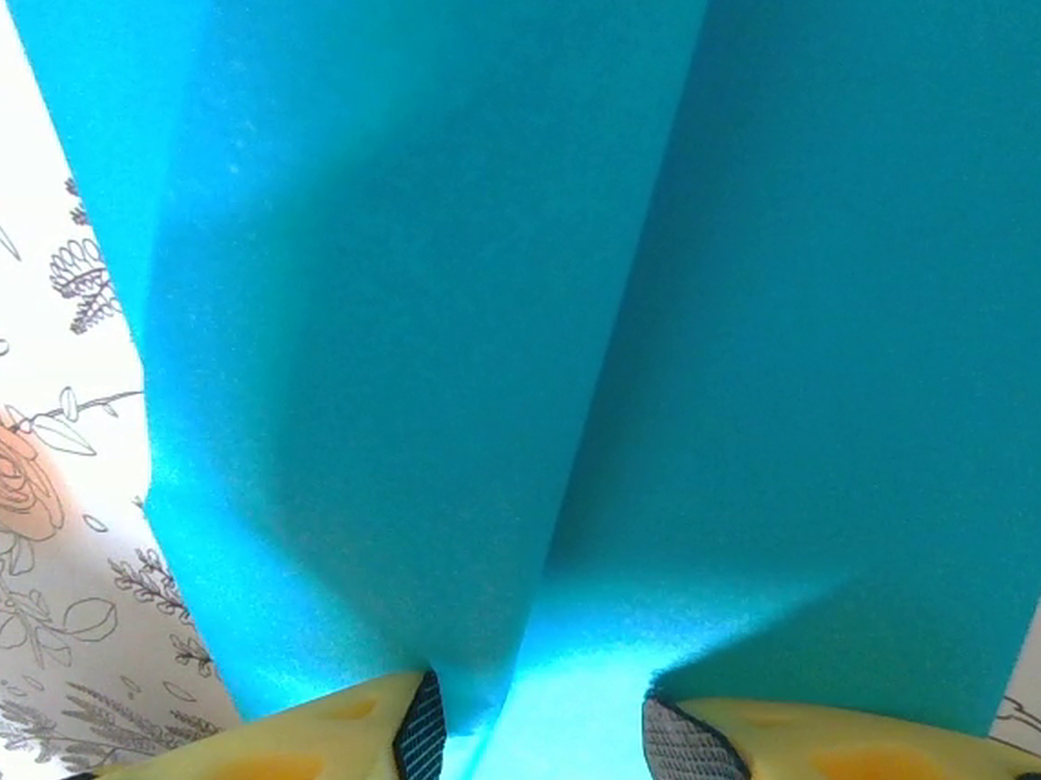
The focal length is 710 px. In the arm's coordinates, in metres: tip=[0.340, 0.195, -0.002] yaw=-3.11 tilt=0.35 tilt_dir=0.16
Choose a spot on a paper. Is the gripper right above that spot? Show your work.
Paper: at (95, 667)
Where the gripper would land: (574, 700)
Gap right in the picture ≈ -0.099 m
Gap up in the picture ≈ -0.028 m (as if seen from straight overhead; perspective puts the point's pixel above the landing spot)
Picture right, in the arm's axes = (cos(yaw), sin(yaw)) = (cos(-3.11), sin(-3.11)) = (-1.000, -0.032)
Picture up, in the arm's axes = (-sin(yaw), cos(yaw)) = (0.032, -1.000)
Move = gap right × picture right + gap up × picture up = -0.099 × (-1.000, -0.032) + (-0.028) × (0.032, -1.000) = (0.098, 0.031) m
Target = tip + move = (0.340, 0.195) + (0.098, 0.031) = (0.438, 0.226) m
Length of the move = √(0.098² + 0.031²) = 0.103 m
Lined up (within 0.02 m)? 0.103 ≥ 0.02, so no
